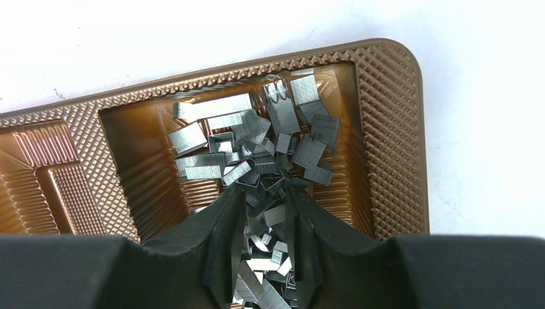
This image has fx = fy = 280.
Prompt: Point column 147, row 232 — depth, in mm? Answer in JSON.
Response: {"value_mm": 127}

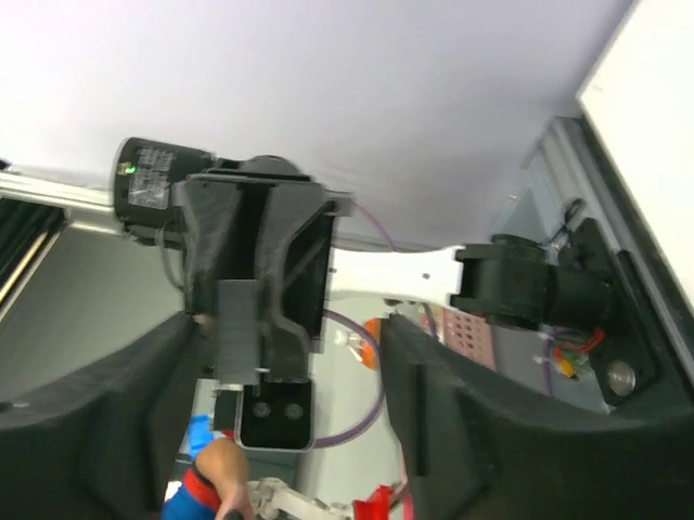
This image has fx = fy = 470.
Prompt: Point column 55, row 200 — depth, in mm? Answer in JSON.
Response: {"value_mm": 797}

